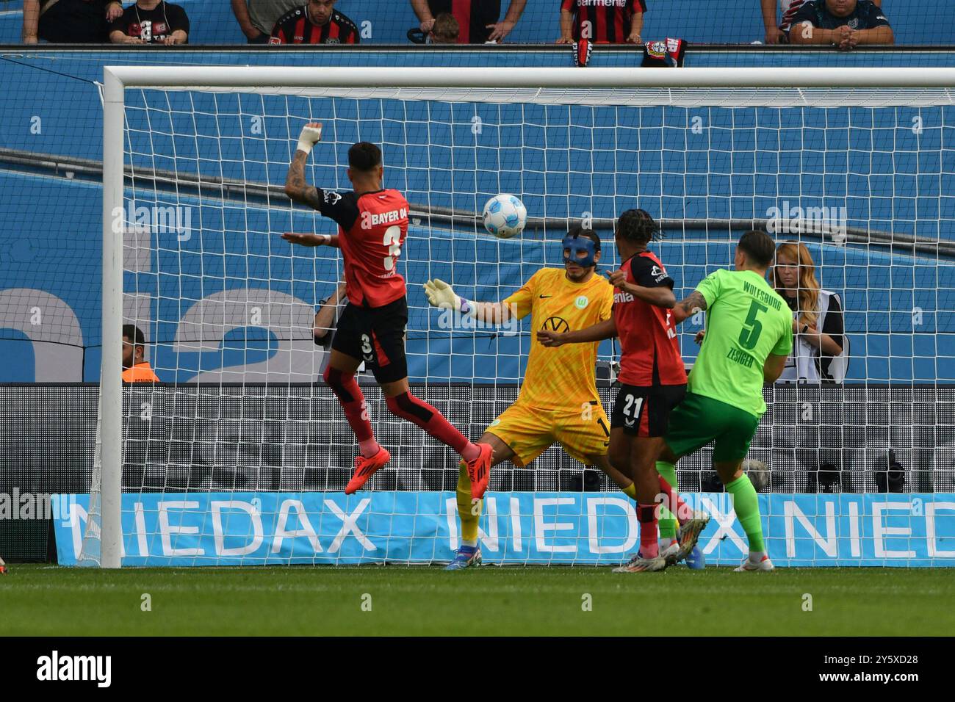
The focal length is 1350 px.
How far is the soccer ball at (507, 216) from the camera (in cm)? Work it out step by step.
Endpoints: (505, 193), (505, 238)
Real size ≈ 29.3 cm
Size in the image = 238 - 193 = 45 px
Distance = focal length × real size / size in the image = 1350 × 29.3 / 45 = 879.0 cm
